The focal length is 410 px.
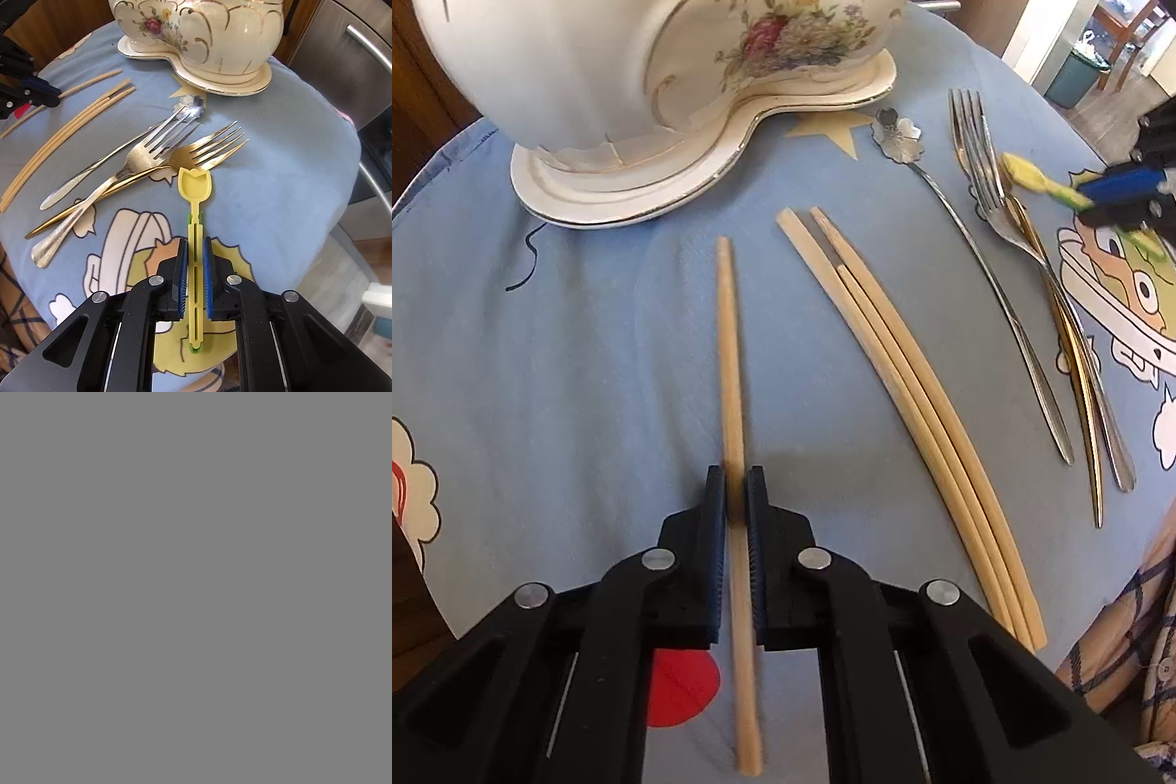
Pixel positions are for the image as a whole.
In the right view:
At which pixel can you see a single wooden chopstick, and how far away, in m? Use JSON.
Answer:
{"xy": [730, 346], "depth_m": 0.132}

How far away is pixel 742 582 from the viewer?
0.116m

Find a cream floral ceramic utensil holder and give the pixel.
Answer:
[670,33]

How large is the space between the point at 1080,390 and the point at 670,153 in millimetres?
186

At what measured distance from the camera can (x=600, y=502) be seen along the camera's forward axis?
0.117m

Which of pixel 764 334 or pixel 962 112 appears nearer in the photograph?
pixel 764 334

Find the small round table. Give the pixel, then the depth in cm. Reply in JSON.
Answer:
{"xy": [539, 361], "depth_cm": 12.2}

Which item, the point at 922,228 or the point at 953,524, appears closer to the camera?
the point at 953,524

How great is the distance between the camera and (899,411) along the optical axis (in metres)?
0.135

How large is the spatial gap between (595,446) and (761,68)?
0.143 meters

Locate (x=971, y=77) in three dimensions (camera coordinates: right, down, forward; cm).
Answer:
(12.8, -19.5, 18.1)

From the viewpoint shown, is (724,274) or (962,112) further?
(962,112)

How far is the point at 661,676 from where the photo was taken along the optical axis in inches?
4.26

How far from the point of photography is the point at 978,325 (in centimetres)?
14.5

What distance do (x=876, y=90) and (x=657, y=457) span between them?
175 mm

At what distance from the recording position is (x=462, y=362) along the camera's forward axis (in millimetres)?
117

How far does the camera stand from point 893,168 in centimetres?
15.8

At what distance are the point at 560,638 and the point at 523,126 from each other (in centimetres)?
12.8

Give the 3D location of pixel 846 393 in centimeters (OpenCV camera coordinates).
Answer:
(2.1, 0.0, 13.4)

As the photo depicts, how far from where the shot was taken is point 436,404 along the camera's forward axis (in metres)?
0.114
